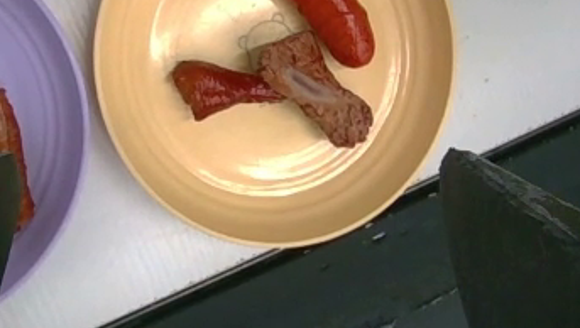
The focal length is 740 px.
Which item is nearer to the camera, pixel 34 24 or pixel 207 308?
pixel 34 24

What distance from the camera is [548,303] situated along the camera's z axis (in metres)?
0.104

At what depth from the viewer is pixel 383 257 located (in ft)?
1.473

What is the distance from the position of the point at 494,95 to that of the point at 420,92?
62 mm

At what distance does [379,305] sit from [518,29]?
18.7 centimetres

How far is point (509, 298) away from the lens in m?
0.118

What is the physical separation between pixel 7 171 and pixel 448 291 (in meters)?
0.367

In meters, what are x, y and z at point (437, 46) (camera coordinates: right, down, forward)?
(0.082, -0.067, 0.415)

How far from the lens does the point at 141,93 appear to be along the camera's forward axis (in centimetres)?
37.1

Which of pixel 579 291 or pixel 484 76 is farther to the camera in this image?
pixel 484 76

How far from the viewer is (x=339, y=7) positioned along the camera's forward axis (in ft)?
1.257

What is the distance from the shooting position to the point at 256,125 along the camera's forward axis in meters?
0.400

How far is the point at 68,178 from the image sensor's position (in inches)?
14.23

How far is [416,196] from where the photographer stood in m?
0.451

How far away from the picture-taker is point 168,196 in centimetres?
37.4

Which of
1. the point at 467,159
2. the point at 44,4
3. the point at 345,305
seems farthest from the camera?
the point at 345,305

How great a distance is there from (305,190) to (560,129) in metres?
0.182

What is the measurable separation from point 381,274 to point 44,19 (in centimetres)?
24.3

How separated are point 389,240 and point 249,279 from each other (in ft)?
0.288

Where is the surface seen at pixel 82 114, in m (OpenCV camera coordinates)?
(-0.103, -0.025, 0.357)

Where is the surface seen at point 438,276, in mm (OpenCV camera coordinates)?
(89, 67, 464)

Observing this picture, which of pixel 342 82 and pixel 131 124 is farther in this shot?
pixel 342 82

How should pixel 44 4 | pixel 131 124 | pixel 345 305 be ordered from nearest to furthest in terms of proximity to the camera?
pixel 44 4 → pixel 131 124 → pixel 345 305
